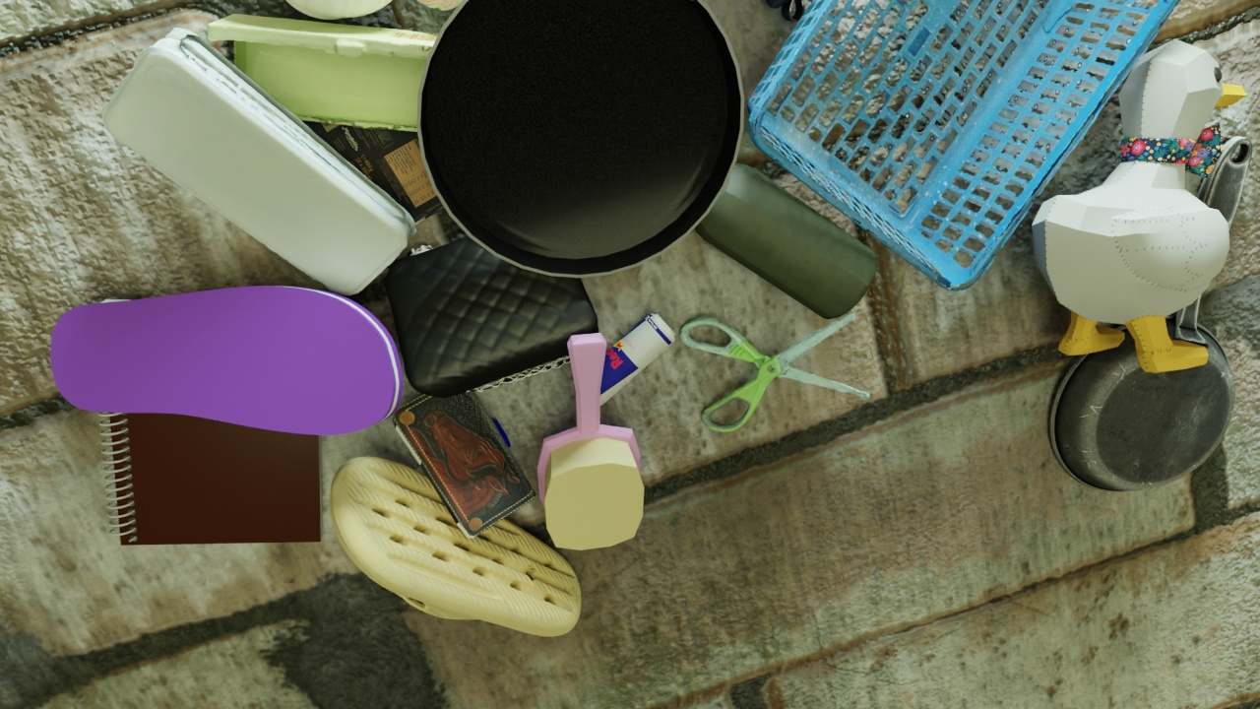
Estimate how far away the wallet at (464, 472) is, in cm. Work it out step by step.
Edges: (422, 395), (502, 519)
Physical size across the view ≈ 12.4 cm
Apparent size = √((502 − 422)² + (519 − 395)²) = 148 px
Focal length ≈ 900 px
Distance from the camera = focal length × physical size / apparent size = 900 × 12.4 / 148 = 75.4 cm
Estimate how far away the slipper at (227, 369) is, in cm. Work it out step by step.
Edges: (51, 341), (402, 370)
Physical size across the view ≈ 27.2 cm
Apparent size = √((402 − 51)² + (370 − 341)²) = 352 px
Distance from the camera = focal length × physical size / apparent size = 900 × 27.2 / 352 = 69.5 cm
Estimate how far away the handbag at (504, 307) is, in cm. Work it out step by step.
Edges: (397, 340), (580, 280)
Physical size across the view ≈ 15.8 cm
Apparent size = √((580 − 397)² + (340 − 280)²) = 193 px
Distance from the camera = focal length × physical size / apparent size = 900 × 15.8 / 193 = 73.7 cm
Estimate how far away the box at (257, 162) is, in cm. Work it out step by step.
Edges: (134, 63), (388, 267)
Physical size across the view ≈ 22.8 cm
Apparent size = √((388 − 134)² + (267 − 63)²) = 326 px
Distance from the camera = focal length × physical size / apparent size = 900 × 22.8 / 326 = 62.9 cm
